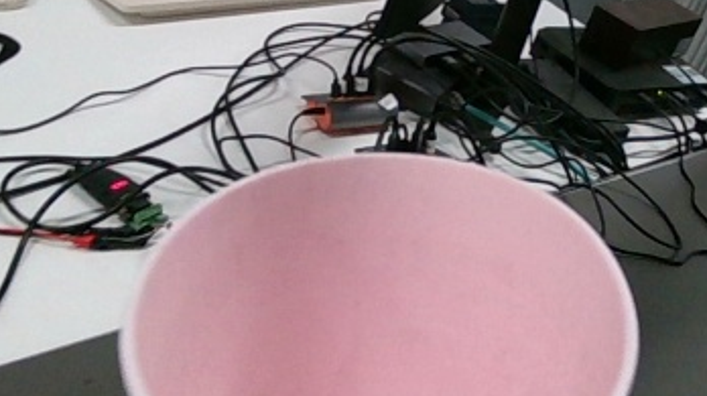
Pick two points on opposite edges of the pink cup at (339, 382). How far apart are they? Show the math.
Real span ≈ 6.6 cm
Edge pixels: (124, 382), (630, 382)
Apparent span = 630 − 124 = 506 px
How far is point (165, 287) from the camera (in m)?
0.117
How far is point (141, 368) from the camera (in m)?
0.104
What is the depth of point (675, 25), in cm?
123.0
